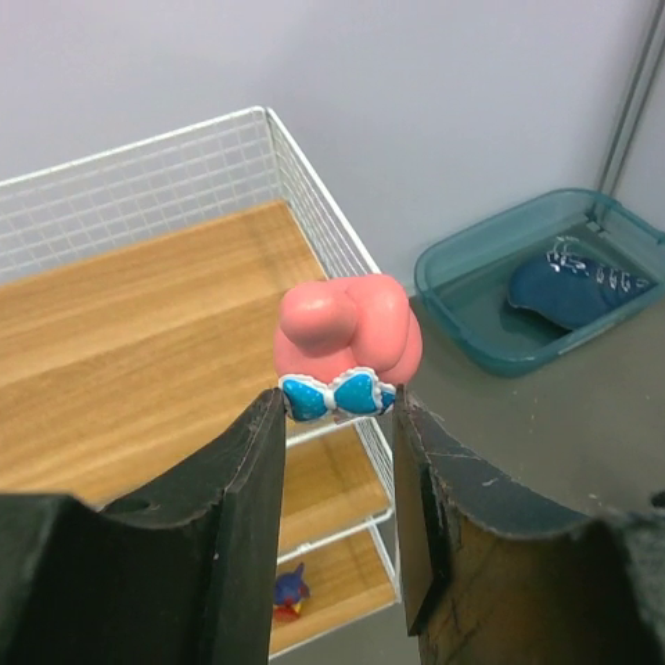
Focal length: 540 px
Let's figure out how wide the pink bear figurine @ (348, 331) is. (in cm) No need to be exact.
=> 4 cm.
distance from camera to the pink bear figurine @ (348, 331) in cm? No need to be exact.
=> 14 cm.
